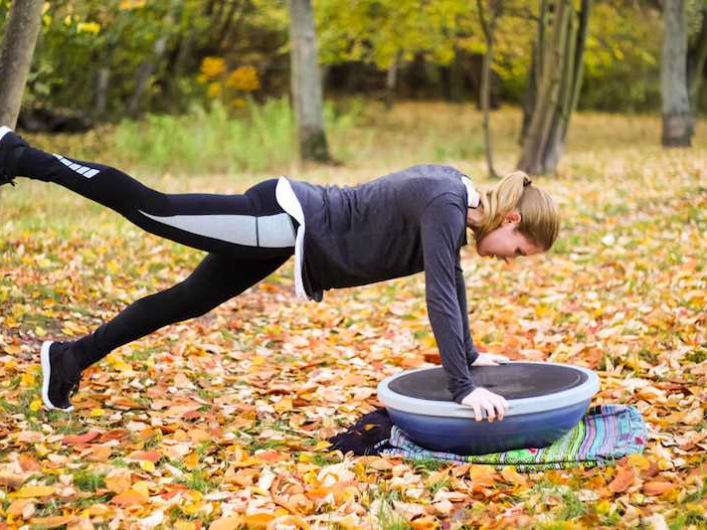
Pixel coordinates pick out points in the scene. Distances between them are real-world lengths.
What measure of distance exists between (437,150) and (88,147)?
260 inches

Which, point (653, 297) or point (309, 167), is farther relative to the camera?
point (309, 167)

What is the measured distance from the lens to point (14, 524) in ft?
9.15

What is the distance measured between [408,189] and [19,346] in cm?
278

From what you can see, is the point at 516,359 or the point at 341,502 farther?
the point at 516,359

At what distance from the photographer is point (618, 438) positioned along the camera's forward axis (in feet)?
11.7

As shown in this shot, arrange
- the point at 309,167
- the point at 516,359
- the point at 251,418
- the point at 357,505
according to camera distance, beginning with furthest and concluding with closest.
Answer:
1. the point at 309,167
2. the point at 516,359
3. the point at 251,418
4. the point at 357,505

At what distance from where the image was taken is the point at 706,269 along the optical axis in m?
6.39

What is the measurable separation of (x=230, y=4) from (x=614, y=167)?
41.0 feet

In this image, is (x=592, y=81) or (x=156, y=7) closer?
(x=156, y=7)

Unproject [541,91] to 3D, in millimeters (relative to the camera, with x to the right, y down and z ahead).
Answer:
(2724, -2509, 12037)

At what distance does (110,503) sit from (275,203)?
1355mm

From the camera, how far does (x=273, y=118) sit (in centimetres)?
1530

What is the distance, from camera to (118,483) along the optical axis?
3128mm

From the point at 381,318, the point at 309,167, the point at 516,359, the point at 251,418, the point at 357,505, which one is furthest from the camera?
the point at 309,167

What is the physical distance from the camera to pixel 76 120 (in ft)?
55.1

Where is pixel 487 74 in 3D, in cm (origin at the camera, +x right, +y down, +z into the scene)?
(193, -274, 1192)

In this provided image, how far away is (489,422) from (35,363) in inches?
105

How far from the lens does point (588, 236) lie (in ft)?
27.0

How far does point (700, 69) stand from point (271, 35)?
38.5ft

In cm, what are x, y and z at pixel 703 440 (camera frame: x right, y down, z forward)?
(150, 75, 356)

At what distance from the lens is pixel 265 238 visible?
345cm

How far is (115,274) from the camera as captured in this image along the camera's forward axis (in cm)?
651
